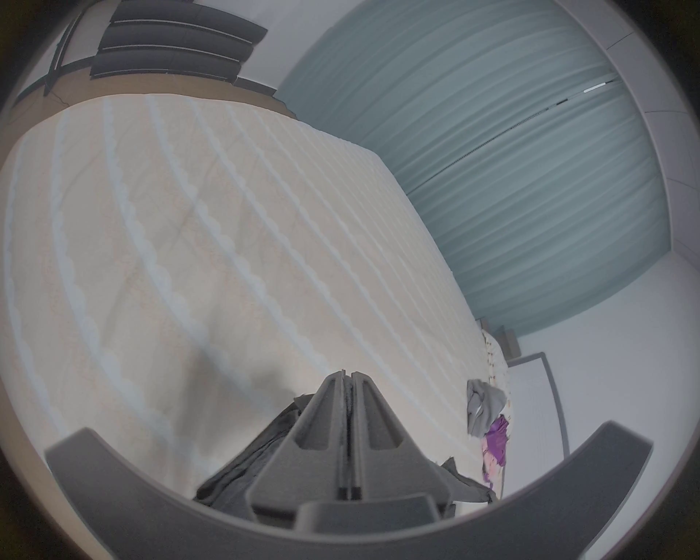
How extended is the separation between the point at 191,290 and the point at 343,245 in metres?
0.25

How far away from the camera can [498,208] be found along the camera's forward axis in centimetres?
108.5

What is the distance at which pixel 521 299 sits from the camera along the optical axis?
4.167 ft

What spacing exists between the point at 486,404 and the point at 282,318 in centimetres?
72.5

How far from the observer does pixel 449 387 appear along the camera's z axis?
447 millimetres

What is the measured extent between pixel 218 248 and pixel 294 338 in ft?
0.42

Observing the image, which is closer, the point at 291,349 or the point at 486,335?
the point at 291,349

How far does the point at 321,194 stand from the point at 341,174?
0.17 meters

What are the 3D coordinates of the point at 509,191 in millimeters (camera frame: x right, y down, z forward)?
(1119, -619, 995)

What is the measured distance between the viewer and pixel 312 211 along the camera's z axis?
318mm

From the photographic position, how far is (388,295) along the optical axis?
38.7 centimetres

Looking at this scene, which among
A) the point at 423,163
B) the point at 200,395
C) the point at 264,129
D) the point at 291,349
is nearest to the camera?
the point at 200,395

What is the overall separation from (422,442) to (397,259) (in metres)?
0.43

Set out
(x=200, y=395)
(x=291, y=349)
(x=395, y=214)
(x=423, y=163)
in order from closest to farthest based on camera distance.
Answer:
(x=200, y=395), (x=291, y=349), (x=395, y=214), (x=423, y=163)

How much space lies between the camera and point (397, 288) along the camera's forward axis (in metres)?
0.43

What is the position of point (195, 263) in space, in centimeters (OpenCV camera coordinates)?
(-14.8, -1.7, 15.1)

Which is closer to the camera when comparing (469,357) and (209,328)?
(209,328)

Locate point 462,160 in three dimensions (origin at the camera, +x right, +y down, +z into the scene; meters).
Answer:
(0.783, -0.827, 1.050)

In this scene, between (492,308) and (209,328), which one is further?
(492,308)

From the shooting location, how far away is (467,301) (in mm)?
1504

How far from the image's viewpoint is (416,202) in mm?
1330

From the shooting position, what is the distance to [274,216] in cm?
25.0

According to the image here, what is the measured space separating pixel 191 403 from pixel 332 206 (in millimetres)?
376
